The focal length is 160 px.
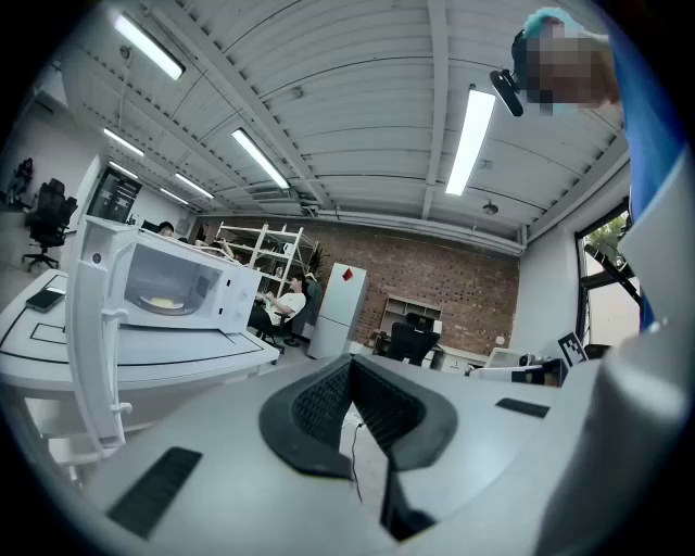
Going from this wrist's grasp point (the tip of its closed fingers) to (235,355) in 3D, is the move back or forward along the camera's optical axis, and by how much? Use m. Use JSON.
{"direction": "forward", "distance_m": 0.280}

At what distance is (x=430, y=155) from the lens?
142.7cm

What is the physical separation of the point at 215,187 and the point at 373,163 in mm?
4002

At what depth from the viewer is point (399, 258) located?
9.033ft

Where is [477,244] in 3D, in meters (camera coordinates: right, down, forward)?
(2.240, -0.550, 2.362)

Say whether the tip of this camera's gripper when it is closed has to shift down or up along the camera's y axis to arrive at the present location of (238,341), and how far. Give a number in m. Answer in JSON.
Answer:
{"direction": "down", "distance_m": 0.169}

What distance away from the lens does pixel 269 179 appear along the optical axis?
284.3 centimetres

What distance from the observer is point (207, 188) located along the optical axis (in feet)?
10.823

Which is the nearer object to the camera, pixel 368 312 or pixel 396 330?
pixel 396 330

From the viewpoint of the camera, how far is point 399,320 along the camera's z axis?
8.226 ft

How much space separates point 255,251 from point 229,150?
195.3cm

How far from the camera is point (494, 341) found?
6.595ft

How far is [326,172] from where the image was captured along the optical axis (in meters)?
2.381

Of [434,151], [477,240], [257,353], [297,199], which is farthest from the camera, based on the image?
[297,199]

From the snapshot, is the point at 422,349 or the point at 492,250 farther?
the point at 492,250

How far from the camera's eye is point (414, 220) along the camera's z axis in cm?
246.8

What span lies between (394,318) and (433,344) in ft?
3.608

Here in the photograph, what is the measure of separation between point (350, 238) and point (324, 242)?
0.541m

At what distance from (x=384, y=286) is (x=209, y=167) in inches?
171.99

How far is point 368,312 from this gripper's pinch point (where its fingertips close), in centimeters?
266.0

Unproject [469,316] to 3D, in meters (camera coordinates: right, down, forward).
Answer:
(1.961, 0.640, 2.229)

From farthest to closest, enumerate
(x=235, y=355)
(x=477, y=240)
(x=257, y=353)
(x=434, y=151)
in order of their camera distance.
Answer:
1. (x=477, y=240)
2. (x=434, y=151)
3. (x=257, y=353)
4. (x=235, y=355)

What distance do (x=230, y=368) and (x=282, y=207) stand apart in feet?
12.249

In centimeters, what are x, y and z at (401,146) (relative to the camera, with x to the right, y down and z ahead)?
(63.2, -153.1, 156.3)

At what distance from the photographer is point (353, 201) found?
9.798 ft

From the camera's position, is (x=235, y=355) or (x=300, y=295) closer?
(x=235, y=355)

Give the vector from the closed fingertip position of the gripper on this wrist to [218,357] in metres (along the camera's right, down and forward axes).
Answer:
(-0.350, 0.163, 0.234)
